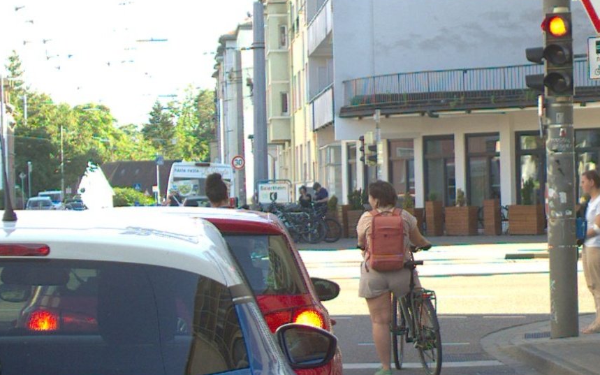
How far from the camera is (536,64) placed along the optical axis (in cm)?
7424

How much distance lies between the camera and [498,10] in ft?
243

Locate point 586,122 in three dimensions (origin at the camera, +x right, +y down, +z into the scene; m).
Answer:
(8.25, -1.86, 68.95)

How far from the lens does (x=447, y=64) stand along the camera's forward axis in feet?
243

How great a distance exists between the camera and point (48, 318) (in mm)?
5664

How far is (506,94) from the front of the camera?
2916 inches

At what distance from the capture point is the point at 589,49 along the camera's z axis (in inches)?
2923

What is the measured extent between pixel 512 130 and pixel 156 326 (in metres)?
65.9

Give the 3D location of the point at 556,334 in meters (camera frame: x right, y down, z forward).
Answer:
(2.66, 1.51, 24.77)

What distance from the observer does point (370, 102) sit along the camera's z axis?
74.1 m

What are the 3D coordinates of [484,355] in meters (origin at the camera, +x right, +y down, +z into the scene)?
(1.74, 1.58, 22.56)

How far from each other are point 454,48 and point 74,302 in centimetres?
6853

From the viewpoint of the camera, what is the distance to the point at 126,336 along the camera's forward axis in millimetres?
5795

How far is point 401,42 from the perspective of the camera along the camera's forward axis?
73922 millimetres
